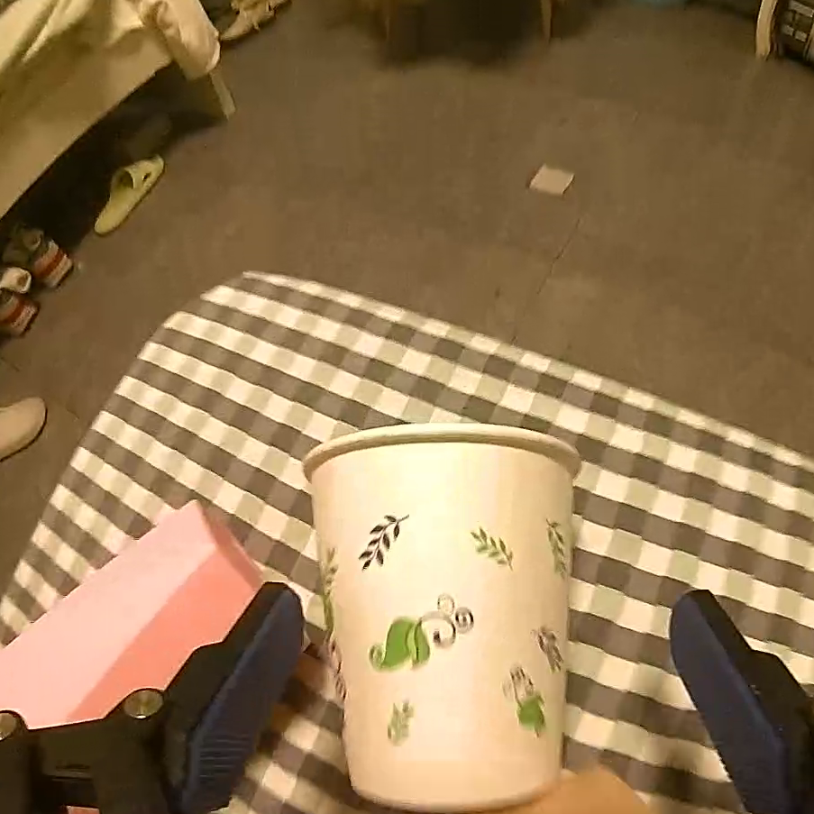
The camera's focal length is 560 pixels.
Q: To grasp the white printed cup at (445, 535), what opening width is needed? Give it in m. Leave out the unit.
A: 0.054
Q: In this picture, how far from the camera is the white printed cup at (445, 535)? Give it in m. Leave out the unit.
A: 0.110
